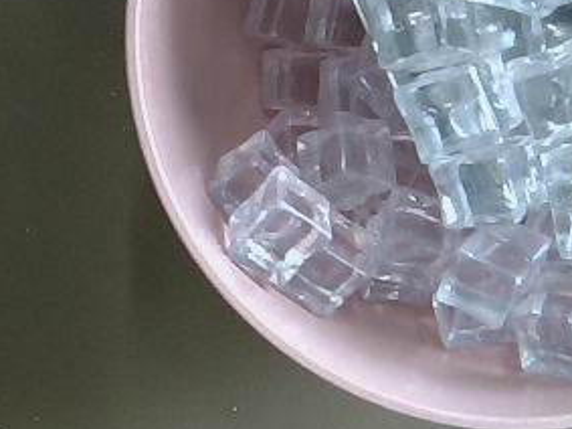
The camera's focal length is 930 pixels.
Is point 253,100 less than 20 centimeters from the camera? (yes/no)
no
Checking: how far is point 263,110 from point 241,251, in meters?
~0.070 meters
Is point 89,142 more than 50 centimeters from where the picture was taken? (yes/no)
no
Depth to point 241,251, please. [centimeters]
~26.7 centimeters
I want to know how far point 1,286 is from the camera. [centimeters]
~32.9 centimeters
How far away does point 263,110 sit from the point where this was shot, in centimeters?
~31.9 centimeters
